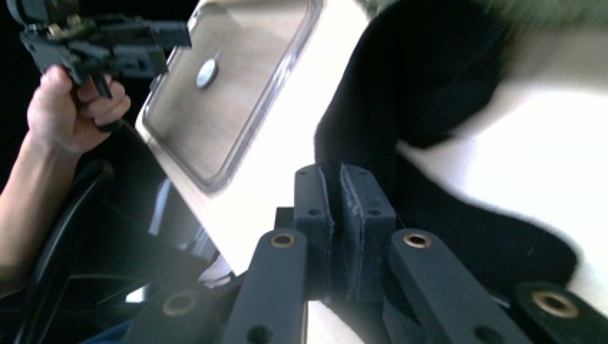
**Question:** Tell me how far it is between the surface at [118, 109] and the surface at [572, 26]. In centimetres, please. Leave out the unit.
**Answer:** 37.2

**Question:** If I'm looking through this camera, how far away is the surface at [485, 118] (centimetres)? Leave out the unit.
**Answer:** 13.7

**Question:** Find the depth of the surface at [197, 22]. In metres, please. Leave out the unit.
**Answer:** 0.468

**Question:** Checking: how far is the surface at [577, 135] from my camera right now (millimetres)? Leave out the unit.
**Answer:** 117

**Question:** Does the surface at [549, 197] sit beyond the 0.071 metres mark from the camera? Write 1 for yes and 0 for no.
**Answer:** 1

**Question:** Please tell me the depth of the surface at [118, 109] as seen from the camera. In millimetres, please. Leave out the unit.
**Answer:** 333

